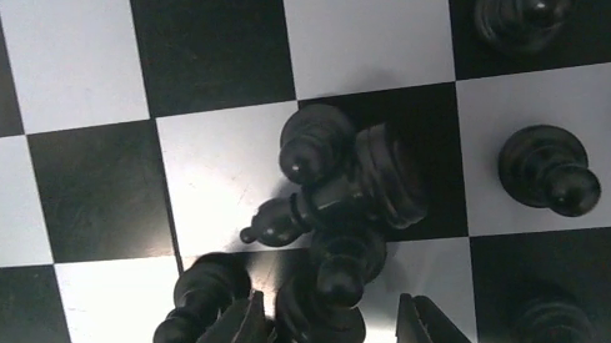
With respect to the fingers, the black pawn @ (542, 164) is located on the right.
